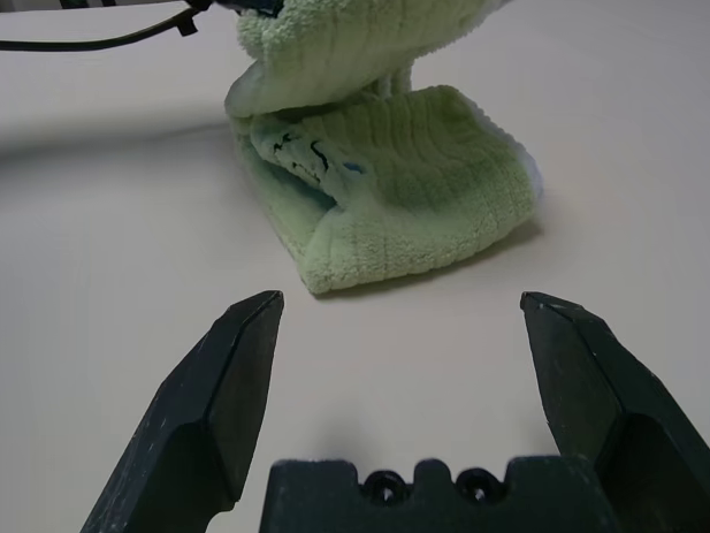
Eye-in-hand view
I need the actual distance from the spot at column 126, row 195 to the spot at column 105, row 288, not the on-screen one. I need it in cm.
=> 7.8 cm.
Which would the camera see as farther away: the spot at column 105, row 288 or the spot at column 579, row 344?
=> The spot at column 105, row 288.
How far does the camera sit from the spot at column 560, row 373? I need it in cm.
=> 9.9 cm.
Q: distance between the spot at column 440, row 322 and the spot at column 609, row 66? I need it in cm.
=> 43.5 cm.
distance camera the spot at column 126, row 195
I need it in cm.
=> 26.3 cm.
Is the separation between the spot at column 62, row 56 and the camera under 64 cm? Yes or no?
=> Yes.
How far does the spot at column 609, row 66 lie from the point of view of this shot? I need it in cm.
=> 48.2 cm.
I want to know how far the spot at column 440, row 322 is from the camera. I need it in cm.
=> 20.3 cm.
